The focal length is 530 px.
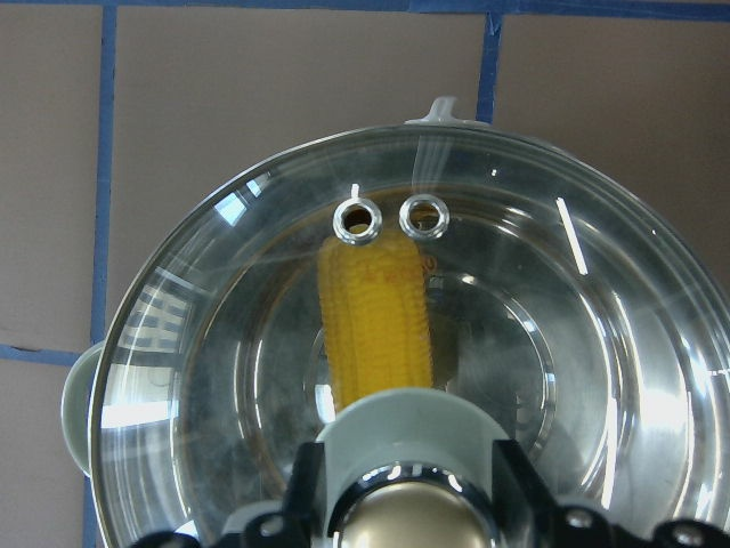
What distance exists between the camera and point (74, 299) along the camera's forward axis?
0.354 m

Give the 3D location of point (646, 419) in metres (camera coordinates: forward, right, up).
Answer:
(0.226, 0.118, -0.064)

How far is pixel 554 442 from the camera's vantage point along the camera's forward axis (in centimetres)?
28.0

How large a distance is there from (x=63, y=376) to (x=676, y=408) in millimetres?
365

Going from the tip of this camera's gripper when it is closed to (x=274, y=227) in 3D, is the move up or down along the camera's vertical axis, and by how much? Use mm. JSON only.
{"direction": "up", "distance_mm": 78}

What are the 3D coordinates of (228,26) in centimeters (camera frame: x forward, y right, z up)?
(32.9, -9.0, 15.2)

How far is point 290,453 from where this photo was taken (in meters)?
0.279

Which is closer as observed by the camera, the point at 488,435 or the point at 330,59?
the point at 488,435

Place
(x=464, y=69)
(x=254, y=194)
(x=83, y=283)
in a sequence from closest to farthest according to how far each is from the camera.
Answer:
(x=254, y=194) < (x=464, y=69) < (x=83, y=283)

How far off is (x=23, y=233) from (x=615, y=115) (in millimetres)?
386

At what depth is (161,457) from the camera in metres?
0.217

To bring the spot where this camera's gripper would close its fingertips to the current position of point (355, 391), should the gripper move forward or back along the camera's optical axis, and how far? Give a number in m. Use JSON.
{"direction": "forward", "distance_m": 0.079}

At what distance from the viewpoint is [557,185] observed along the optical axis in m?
0.201

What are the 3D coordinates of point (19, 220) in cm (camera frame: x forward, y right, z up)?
(35.5, -23.8, 3.4)

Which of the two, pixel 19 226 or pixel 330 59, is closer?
pixel 330 59

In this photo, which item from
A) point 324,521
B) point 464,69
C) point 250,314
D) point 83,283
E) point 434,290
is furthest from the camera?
point 83,283

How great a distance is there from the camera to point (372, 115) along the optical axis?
0.323 m

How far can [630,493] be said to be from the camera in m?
0.228

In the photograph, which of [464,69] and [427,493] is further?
[464,69]

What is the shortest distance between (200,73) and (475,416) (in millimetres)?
278

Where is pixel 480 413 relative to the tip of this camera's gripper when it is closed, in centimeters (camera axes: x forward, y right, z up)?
(0.5, 2.3, 1.5)

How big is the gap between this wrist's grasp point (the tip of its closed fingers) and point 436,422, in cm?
1.6

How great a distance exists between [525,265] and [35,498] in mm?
367

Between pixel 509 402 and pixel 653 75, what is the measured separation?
0.204m

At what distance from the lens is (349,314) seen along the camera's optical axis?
23.7cm

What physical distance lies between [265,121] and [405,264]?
15.4 cm

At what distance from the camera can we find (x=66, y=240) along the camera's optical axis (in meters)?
0.352
